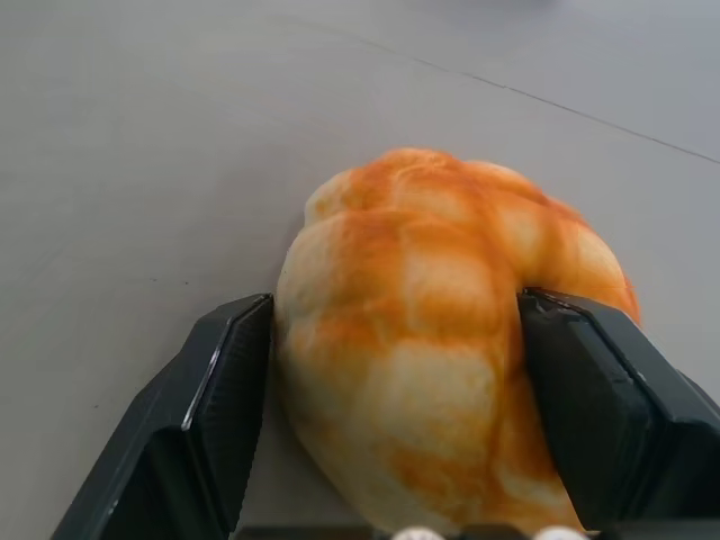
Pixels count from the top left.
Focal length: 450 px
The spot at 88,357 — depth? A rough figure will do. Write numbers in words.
ten centimetres
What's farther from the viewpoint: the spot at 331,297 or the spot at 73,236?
the spot at 73,236
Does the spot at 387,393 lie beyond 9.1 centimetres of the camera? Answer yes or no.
no
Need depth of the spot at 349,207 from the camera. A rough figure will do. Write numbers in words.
nine centimetres
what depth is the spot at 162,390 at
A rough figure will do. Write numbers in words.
six centimetres
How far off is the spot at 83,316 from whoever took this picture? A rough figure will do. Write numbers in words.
ten centimetres
